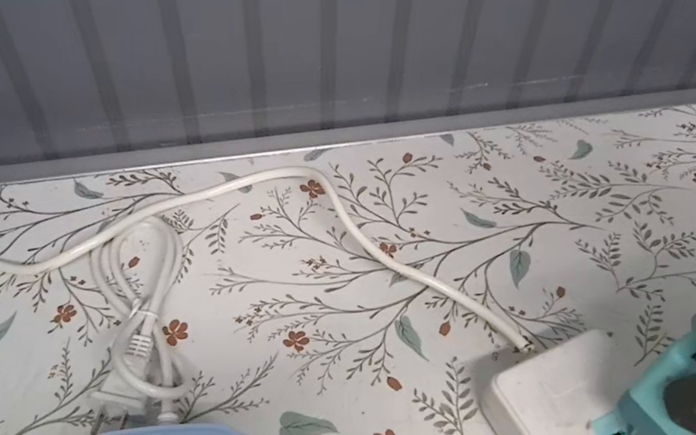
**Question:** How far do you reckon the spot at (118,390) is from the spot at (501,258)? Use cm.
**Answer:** Around 25.5 cm.

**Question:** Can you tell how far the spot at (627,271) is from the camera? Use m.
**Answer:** Around 0.396 m.

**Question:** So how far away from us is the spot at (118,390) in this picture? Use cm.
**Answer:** Around 30.3 cm.

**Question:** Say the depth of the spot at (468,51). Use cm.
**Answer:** Around 50.3 cm.

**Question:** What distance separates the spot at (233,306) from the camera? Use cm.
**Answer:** Around 36.4 cm.

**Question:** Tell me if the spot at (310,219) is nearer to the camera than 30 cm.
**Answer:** No.

